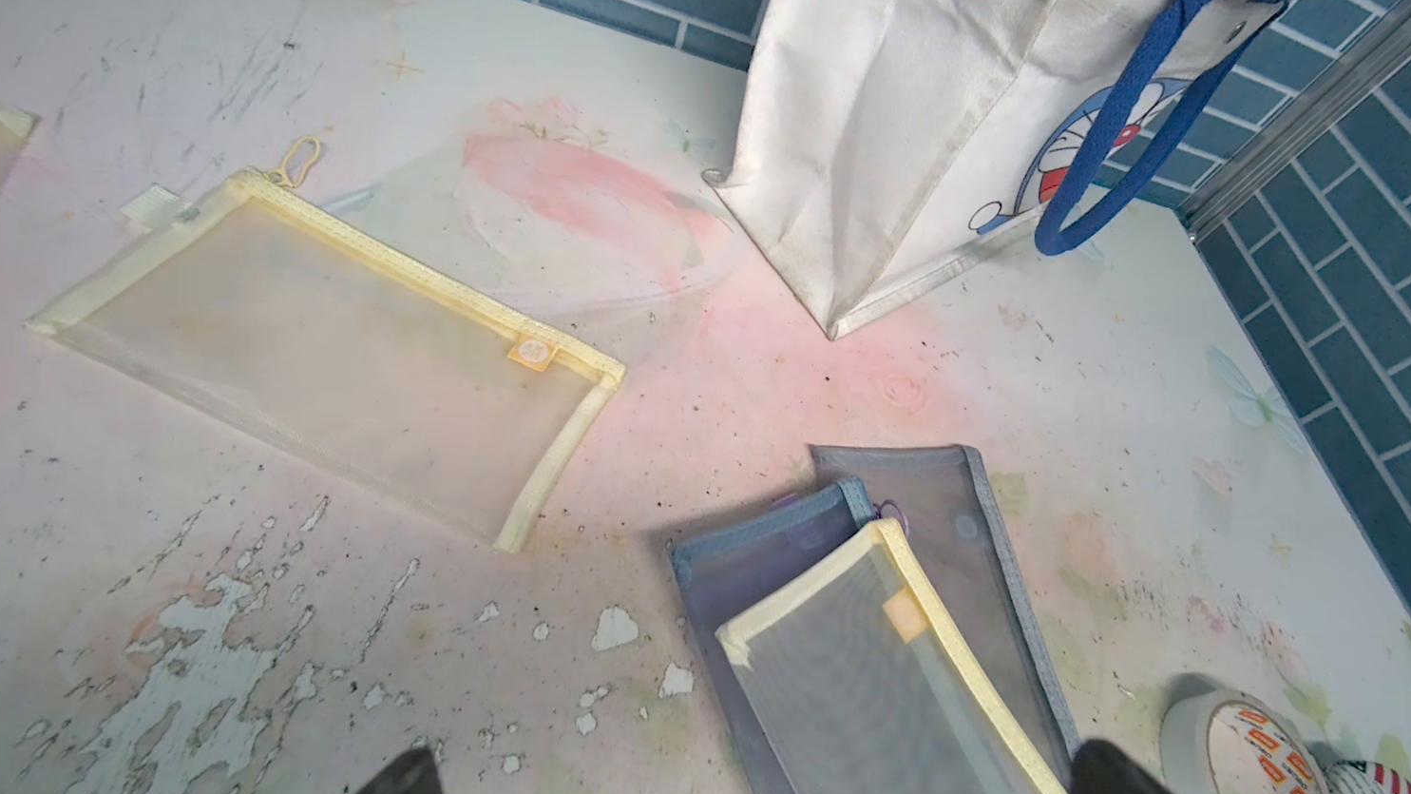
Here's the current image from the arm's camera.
Pushing the tape roll away from the lone yellow pouch: left or right, camera view?
Answer:
Right.
In the camera view, does sliding the lone yellow pouch toward the tape roll mean moving it right or left?
Answer:
Right.
